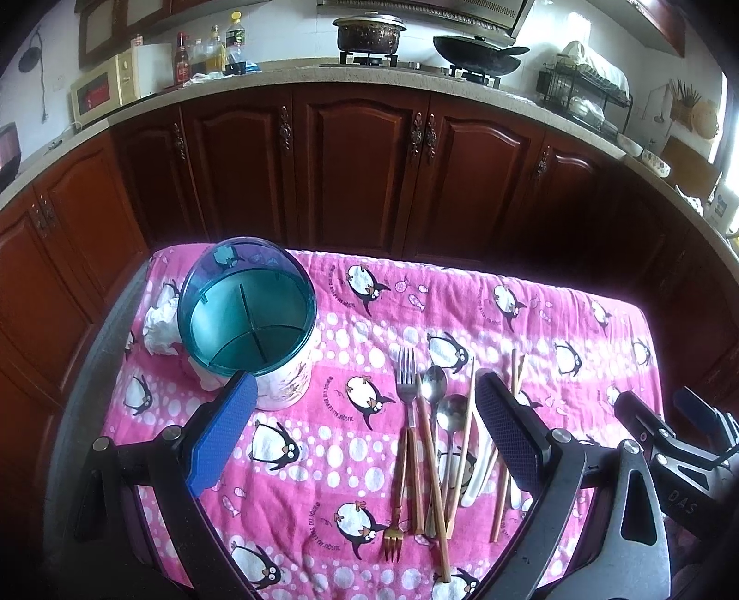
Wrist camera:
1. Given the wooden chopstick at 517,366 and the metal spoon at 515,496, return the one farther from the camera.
The wooden chopstick
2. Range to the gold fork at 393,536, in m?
About 0.198 m
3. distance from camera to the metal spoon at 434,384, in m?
About 0.310 m
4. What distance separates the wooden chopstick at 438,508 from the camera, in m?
About 0.214 m
